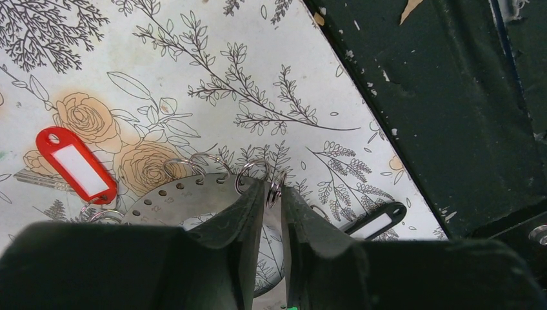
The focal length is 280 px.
- In this image, how far are the gripper's fingertips from the red-tagged key?
1: 28.9 cm 2: 10.8 cm 3: 17.7 cm
- 2
